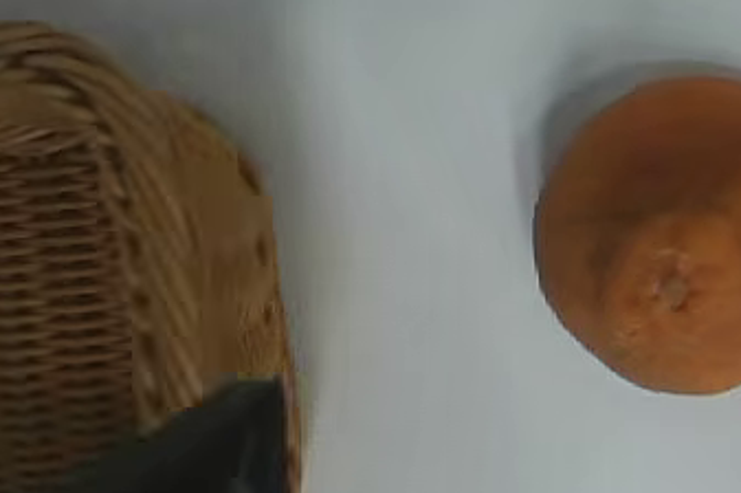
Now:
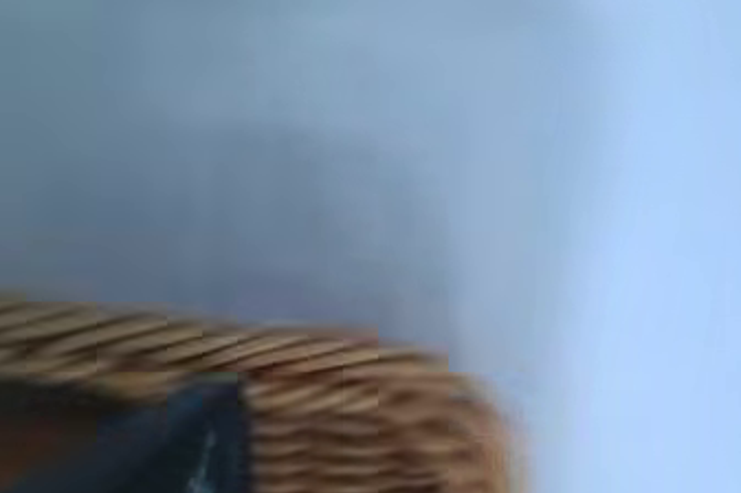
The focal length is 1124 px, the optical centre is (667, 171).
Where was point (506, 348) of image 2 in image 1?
[214, 76]
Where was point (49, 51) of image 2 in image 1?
out of view
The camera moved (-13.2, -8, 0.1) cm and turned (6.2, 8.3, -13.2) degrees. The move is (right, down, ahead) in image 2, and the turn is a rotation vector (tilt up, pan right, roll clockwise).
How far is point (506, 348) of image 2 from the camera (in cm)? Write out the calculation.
Same point in image 1: (214, 76)
Lens distortion: small
Corrected for the turn = (214, 76) rotated by (-6.2, -8.3, 13.2) degrees = (40, 68)
Shift in x = 40 − 506 = -466 px
Pixels from centre = 40 − 667 = -627 px
Depth = (focal length × move right − pixels from centre × move ahead) / shift = (1124 × (-13.2) − (-627) × 0.1) / (-466) = (-14836.8 − (-62.7)) / (-466) = -14774.1 / (-466) = 31.7 cm
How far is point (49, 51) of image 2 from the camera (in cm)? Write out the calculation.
Same point in image 1: out of view, so can't triangulate
Estimated depth ≈ 32.3 cm
